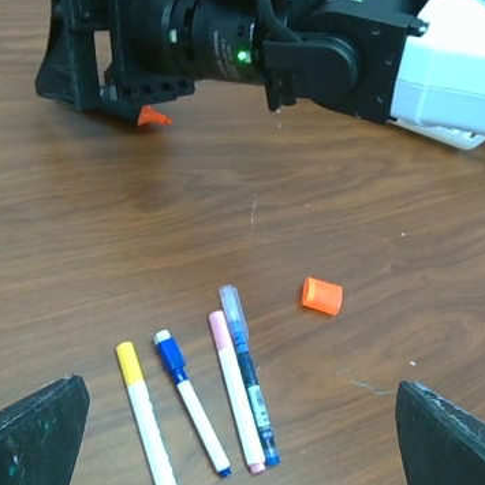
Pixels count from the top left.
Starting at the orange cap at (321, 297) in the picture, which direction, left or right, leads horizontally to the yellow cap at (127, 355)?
left
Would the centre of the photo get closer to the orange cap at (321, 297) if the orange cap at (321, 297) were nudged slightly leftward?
yes
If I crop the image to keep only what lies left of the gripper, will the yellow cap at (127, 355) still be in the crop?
yes
